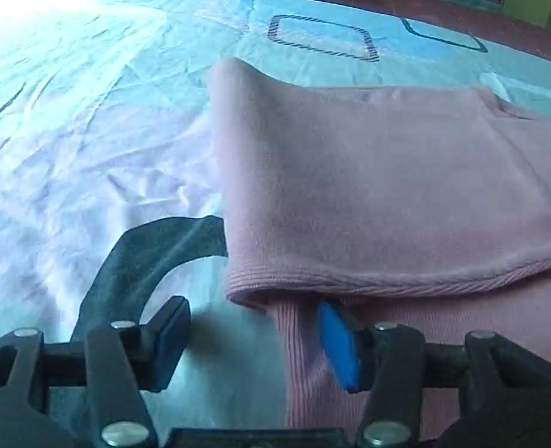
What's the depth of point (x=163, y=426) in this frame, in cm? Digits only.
13
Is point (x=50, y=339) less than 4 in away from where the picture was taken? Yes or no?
No.
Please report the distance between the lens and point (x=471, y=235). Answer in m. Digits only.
0.20
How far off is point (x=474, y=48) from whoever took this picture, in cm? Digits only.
47
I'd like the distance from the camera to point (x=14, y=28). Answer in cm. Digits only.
34
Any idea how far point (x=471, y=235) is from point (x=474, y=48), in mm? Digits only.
374
